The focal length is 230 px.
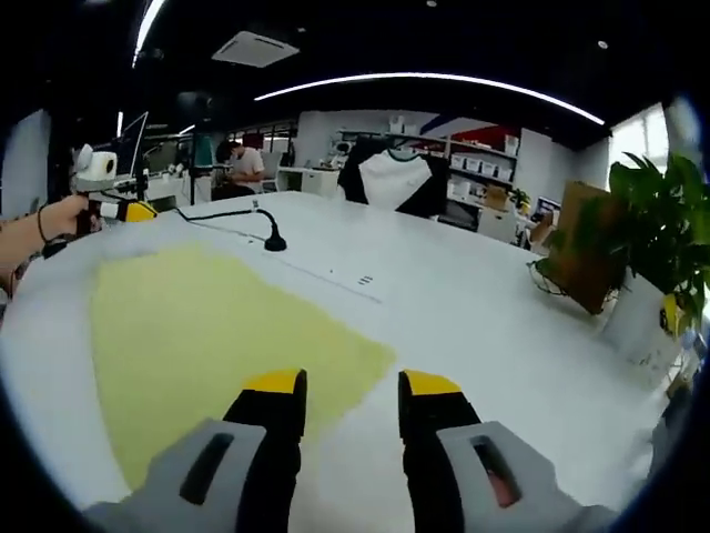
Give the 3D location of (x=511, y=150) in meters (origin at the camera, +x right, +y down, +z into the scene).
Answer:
(3.092, -2.226, 3.329)

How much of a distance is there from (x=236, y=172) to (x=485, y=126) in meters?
4.657

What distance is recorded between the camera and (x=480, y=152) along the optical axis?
3.766 metres

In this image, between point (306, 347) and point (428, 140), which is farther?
point (428, 140)

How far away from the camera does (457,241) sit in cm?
57.5

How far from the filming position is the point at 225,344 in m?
0.165

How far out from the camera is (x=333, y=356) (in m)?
0.179

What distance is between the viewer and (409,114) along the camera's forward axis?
439.7 centimetres

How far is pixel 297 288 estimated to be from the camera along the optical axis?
0.274m

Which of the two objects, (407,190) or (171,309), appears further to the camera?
(407,190)

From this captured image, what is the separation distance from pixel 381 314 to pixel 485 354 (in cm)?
11.9

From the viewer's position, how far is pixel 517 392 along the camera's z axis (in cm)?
14.4

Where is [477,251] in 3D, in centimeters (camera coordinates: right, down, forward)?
(30.8, -3.5, 51.4)

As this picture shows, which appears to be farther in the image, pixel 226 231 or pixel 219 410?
pixel 226 231

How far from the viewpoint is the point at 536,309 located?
0.924 ft

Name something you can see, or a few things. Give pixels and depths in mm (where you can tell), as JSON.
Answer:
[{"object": "pale yellow garment", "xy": [200, 322], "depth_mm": 182}, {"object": "gooseneck microphone", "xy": [274, 242], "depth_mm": 365}, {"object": "brown box", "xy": [577, 244]}, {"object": "potted plant", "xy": [655, 257]}]

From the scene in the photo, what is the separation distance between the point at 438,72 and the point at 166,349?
3892 mm

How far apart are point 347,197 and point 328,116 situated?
18.530 feet
